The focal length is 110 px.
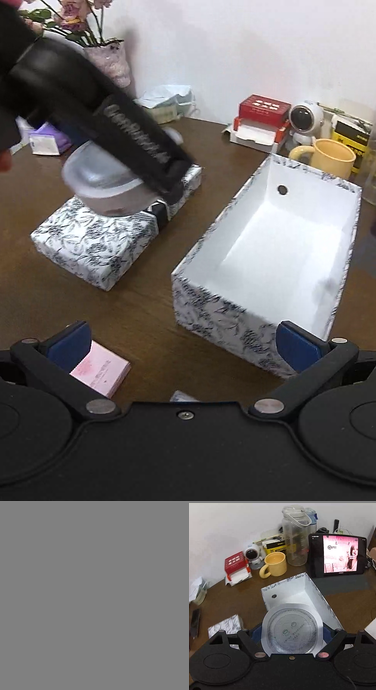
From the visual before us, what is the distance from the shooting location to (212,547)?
39.6 centimetres

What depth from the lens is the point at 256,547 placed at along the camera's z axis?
17.70 inches

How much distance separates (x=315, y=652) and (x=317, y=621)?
0.038 metres

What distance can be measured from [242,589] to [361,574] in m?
0.581

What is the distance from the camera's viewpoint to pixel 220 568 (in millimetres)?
497

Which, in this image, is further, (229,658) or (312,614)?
(312,614)

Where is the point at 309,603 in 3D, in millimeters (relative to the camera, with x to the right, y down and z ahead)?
(97, 26, 375)

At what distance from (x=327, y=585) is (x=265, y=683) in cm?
42.6

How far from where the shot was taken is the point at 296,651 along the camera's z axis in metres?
0.112

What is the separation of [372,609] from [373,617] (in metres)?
0.035

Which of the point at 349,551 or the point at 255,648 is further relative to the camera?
the point at 349,551

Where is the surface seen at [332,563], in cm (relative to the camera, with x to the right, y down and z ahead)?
(20.6, -13.9, 39.9)

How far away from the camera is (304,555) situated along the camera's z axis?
1.455ft

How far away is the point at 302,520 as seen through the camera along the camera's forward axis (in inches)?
12.42

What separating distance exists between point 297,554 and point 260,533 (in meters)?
0.219

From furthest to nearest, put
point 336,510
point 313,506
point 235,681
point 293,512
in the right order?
point 336,510 > point 313,506 > point 293,512 > point 235,681

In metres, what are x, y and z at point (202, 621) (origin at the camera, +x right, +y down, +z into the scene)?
(-0.398, 0.117, 0.408)

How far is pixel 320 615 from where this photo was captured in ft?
1.123

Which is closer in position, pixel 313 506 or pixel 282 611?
pixel 282 611

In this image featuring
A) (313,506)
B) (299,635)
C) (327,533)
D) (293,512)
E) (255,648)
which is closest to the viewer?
(255,648)

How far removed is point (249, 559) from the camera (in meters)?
0.482

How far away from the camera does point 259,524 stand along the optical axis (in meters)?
0.419

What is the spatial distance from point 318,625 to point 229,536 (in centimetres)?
51.7
